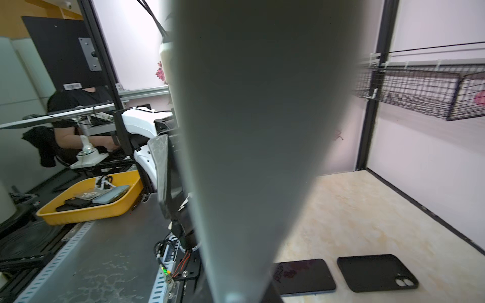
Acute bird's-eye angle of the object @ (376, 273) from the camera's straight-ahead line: 89 deg
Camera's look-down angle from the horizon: 25 deg
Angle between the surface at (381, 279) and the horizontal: 1 deg
